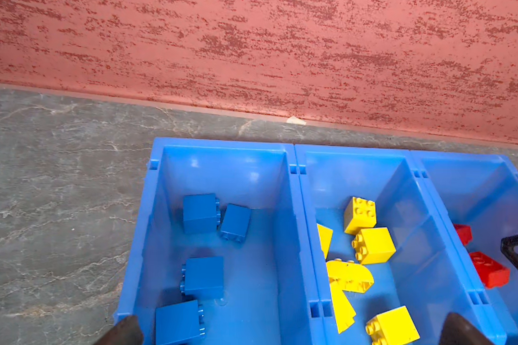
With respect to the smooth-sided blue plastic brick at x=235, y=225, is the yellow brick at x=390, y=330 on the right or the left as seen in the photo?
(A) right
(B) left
(A) right
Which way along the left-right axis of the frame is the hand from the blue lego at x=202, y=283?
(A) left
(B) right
(B) right
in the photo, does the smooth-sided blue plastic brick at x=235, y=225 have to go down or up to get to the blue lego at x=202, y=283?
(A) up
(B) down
(B) down
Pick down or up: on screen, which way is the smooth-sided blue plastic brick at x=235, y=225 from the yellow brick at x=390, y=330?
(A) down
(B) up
(B) up
